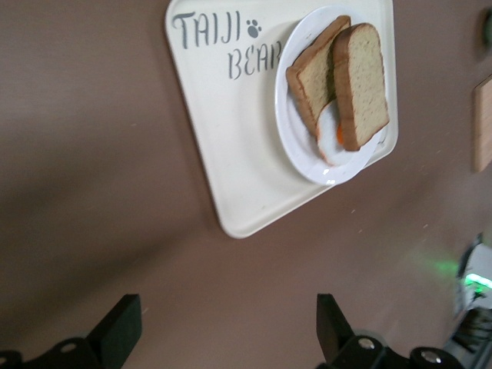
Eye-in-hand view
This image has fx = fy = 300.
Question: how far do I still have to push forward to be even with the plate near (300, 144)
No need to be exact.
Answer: 9 in

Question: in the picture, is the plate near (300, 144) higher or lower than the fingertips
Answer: Higher

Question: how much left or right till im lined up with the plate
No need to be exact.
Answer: Right by 3 in

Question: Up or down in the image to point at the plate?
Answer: Up

